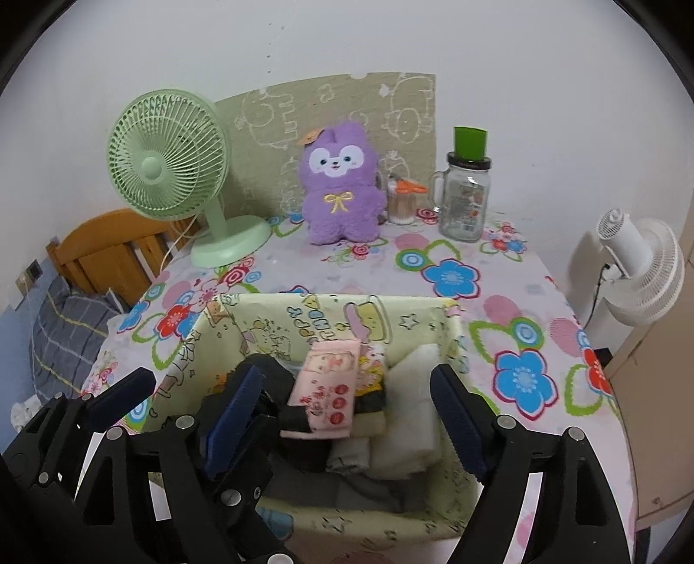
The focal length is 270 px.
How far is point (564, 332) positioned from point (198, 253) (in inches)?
23.87

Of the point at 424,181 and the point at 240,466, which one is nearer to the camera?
the point at 240,466

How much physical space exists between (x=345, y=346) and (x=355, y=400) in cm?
5.3

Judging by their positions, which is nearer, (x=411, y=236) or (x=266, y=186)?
(x=411, y=236)

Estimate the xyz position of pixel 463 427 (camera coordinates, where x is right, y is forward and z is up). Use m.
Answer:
(0.041, 0.078, -0.045)

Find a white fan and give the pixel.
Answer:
(642, 269)

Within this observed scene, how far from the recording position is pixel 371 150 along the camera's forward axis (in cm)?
40.9

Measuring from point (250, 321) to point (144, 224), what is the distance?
0.607m

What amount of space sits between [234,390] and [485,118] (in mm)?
574

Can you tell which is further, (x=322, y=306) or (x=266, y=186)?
(x=266, y=186)

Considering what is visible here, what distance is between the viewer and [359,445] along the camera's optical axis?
6.01 inches

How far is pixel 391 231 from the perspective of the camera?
0.457 meters

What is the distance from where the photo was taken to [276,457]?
0.192 meters

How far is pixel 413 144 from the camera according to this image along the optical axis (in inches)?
17.46

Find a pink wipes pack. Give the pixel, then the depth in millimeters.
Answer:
(329,390), 158 millimeters

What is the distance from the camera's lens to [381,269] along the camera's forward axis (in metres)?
0.379

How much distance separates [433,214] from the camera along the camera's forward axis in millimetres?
498

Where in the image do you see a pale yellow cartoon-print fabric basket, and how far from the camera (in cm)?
(329, 314), 20.2 cm

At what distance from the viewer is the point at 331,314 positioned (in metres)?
0.202

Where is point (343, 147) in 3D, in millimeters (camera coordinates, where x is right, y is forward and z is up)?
(-3, 402, 254)
